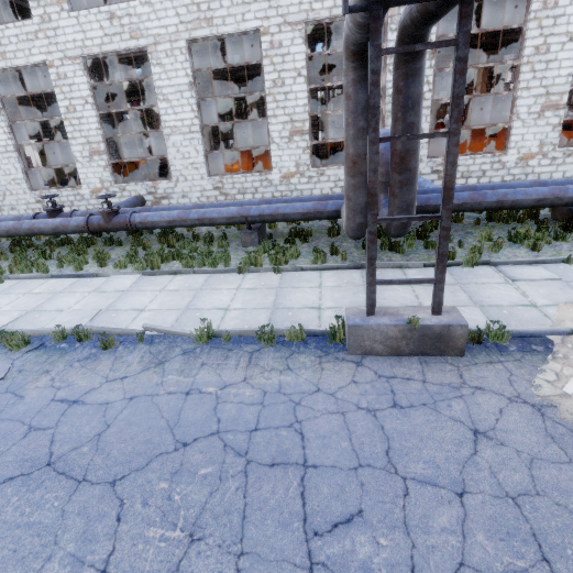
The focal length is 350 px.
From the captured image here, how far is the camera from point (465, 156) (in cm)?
1375

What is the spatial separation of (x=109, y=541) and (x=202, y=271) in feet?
22.3

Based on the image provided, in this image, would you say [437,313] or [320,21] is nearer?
[437,313]

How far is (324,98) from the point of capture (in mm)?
30203

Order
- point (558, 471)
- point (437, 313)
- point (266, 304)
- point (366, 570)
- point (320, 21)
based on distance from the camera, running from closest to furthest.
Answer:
point (366, 570)
point (558, 471)
point (437, 313)
point (266, 304)
point (320, 21)

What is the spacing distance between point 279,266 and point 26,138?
2310cm

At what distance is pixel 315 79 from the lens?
94.3ft

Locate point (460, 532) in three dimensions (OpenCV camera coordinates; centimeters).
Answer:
(158, 225, 345)

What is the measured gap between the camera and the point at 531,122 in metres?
13.1

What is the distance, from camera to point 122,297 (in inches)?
338

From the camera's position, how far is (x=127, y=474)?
4129 mm

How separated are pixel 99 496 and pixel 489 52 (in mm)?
34338

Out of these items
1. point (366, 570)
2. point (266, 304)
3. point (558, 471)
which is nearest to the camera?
point (366, 570)

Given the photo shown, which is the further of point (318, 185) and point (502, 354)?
point (318, 185)

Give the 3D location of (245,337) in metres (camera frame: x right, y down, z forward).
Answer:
(-0.78, 0.94, 6.61)

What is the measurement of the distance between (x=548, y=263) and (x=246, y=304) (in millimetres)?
7074

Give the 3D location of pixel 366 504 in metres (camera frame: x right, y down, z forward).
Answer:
(0.79, 2.18, 3.72)

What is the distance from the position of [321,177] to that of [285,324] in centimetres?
940

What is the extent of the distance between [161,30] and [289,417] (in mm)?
14776

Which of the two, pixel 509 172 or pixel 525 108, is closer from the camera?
pixel 525 108

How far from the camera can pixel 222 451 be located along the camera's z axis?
4.36m

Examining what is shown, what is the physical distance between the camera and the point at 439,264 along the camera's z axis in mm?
5355

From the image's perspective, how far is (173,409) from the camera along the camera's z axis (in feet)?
16.5
